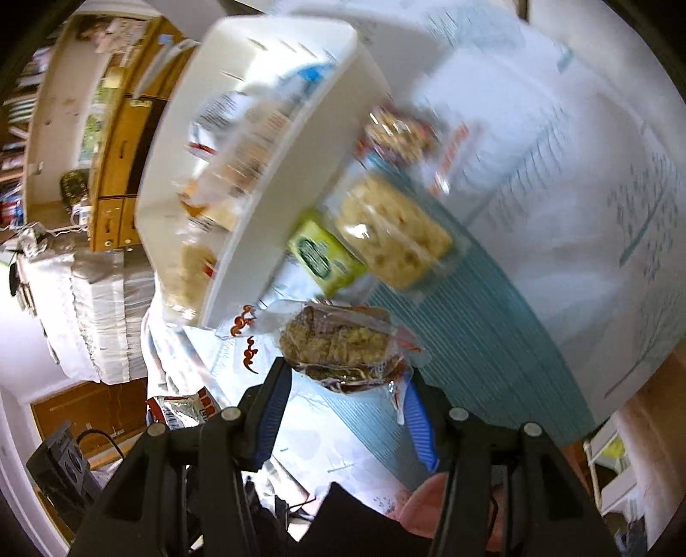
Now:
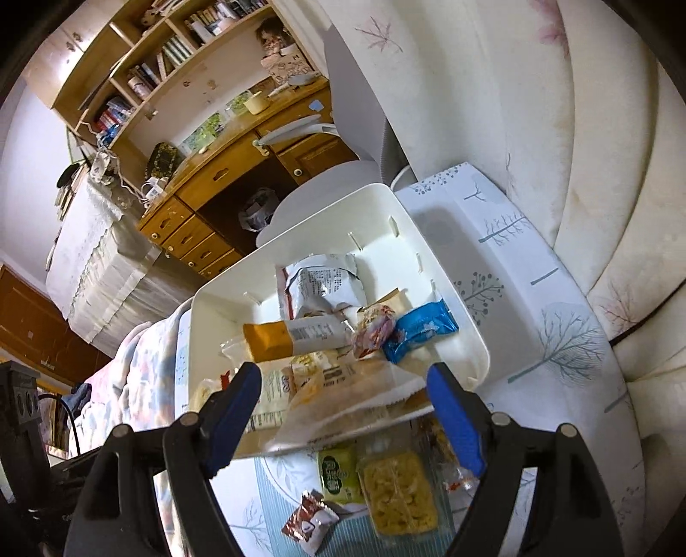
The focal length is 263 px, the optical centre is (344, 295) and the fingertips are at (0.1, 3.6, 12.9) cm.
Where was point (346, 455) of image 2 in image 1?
[312, 226]
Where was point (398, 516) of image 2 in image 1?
[400, 250]
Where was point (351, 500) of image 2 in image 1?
[350, 274]
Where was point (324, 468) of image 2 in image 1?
[304, 256]
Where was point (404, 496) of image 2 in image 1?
[389, 221]
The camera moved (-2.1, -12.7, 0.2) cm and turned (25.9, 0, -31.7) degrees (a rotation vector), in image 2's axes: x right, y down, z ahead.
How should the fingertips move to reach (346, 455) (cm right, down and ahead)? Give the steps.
Match in image 1: (312, 226)
Lens distortion: too large to triangulate
Depth ≈ 22.9 cm
Right of the camera ≈ 0.2 cm
Down from the camera ≈ 16.1 cm
From the fingertips = (right, down, depth) - fingertips = (0.2, 16.1, 22.9) - (0.1, 3.6, 12.9) = (0.1, 12.5, 10.0) cm
Between the fingers? no
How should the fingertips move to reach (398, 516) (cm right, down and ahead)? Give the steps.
Match in image 1: (400, 250)
Lens distortion: too large to triangulate
Depth ≈ 16.9 cm
Right of the camera ≈ 4.8 cm
Down from the camera ≈ 19.7 cm
From the fingertips = (right, down, depth) - fingertips = (4.8, 19.7, 16.9) - (0.1, 3.6, 12.9) = (4.7, 16.1, 4.0) cm
Between the fingers? no
